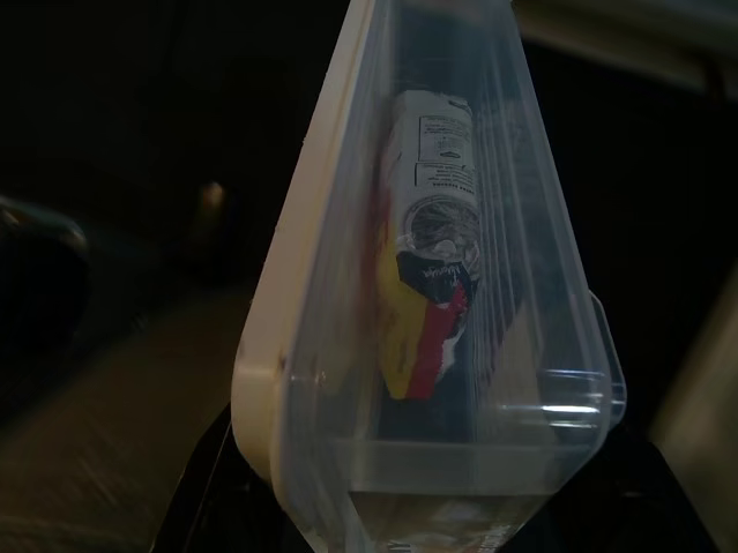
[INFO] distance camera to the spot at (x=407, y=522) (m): 0.085
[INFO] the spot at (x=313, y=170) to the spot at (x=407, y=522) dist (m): 0.068
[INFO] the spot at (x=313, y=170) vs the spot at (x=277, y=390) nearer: spot at (x=277, y=390)
